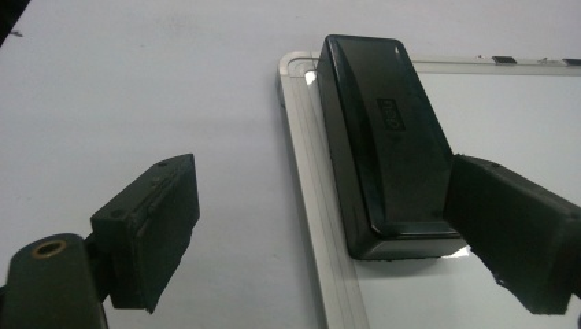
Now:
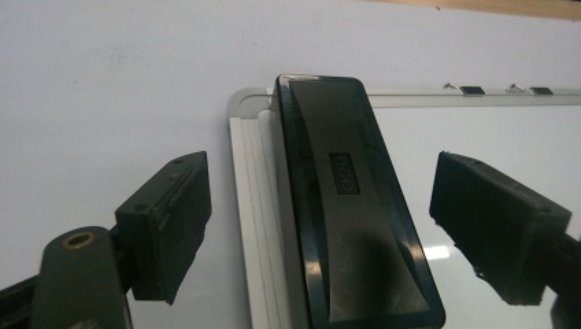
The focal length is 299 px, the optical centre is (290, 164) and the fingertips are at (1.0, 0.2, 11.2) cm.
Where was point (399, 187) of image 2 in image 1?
[440, 128]
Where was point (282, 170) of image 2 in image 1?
[334, 114]
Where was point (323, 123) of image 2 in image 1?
[370, 74]
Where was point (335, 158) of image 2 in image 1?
[382, 102]
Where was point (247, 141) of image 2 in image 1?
[297, 97]
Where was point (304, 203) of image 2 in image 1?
[359, 137]
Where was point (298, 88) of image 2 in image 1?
[345, 45]
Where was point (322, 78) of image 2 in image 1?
[367, 39]
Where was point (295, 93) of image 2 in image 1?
[343, 49]
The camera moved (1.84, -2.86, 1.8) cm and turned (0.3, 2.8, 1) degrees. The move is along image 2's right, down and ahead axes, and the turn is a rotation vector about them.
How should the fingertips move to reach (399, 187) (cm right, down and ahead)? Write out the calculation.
Match in image 1: (440, 128)
Lens distortion: small
Without the rotation = (440, 128) rotated by (-0.3, -2.8, -1) degrees = (421, 128)
Parallax in y = 128 - 187 = -59 px
Pixels from centre = 128 - 164 = -36 px
Depth = (focal length × move down - pixels from centre × move ahead) / parallax = (299 × (-2.86) - (-36) × 1.8) / (-59) = (-855.14 - (-64.8)) / (-59) = -790.34 / (-59) = 13.4 cm
Right of the camera = (x - centre x) × depth / focal length = (399 - 290) × 13.4 / 299 = 4.9 cm
Down from the camera = (y - centre y) × depth / focal length = (187 - 164) × 13.4 / 299 = 1.0 cm
Offset = (right, down, depth) - fingertips = (4.9, 1.0, 13.4) - (1.0, 0.2, 11.2) = (3.9, 0.8, 2.2) cm
If I closed now, would that point be between the fingertips? no
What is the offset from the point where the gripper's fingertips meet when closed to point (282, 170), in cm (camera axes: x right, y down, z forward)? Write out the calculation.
Match in image 1: (334, 114)
Lens distortion: small
Without the rotation = (334, 114) rotated by (-0.3, -2.8, -1) degrees = (318, 115)
Parallax in y = 115 - 170 = -55 px
Pixels from centre = 115 - 164 = -49 px
Depth = (focal length × move down - pixels from centre × move ahead) / parallax = (299 × (-2.86) - (-49) × 1.8) / (-55) = (-855.14 - (-88.2)) / (-55) = -766.94 / (-55) = 13.9 cm
Right of the camera = (x - centre x) × depth / focal length = (282 - 290) × 13.9 / 299 = -0.4 cm
Down from the camera = (y - centre y) × depth / focal length = (170 - 164) × 13.9 / 299 = 0.3 cm
Offset = (right, down, depth) - fingertips = (-0.4, 0.3, 13.9) - (1.0, 0.2, 11.2) = (-1.4, 0.1, 2.7) cm
If I closed now, would that point be between the fingertips? no
